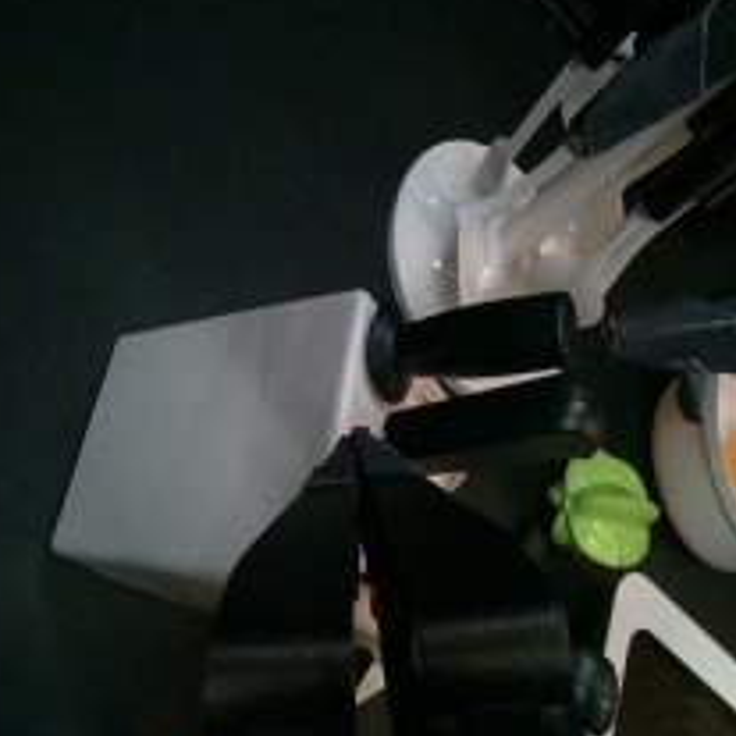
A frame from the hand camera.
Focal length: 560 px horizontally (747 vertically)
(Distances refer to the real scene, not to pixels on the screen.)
distance from the point at column 499, row 631 to the point at column 332, row 695: 22mm
sensor-to-point at column 524, row 680 distance: 71mm
the point at column 332, row 695 distance from lens: 68mm
measured depth of the point at column 264, row 670: 68mm
